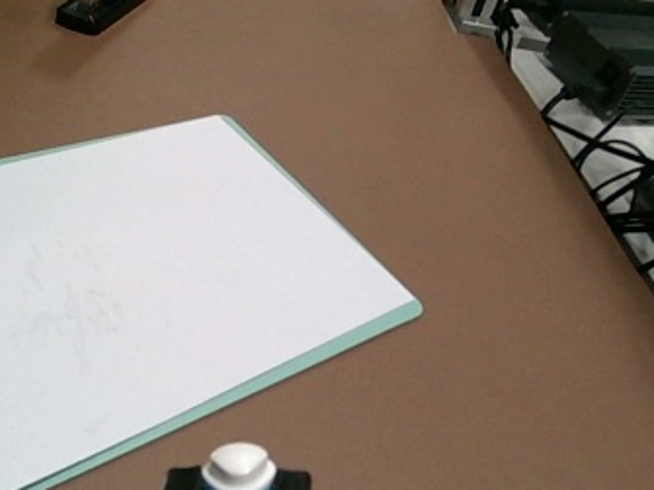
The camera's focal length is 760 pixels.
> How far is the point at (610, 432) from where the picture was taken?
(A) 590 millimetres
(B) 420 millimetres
B
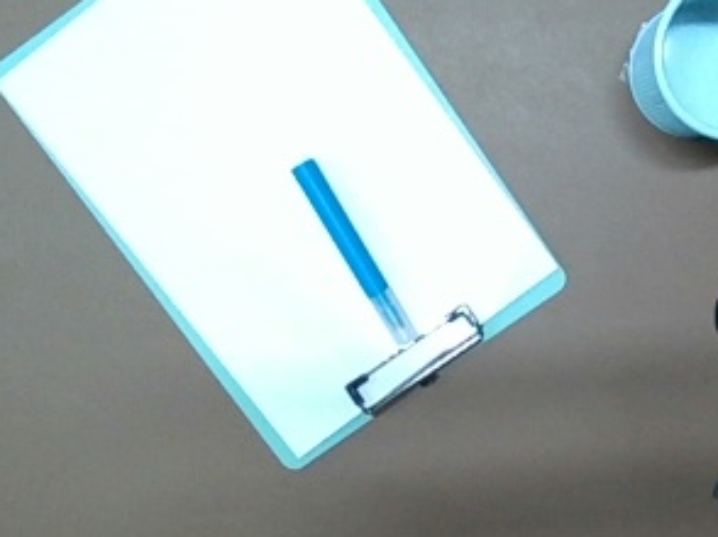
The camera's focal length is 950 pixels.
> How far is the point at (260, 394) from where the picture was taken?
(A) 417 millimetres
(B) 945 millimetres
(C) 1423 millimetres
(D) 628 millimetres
D
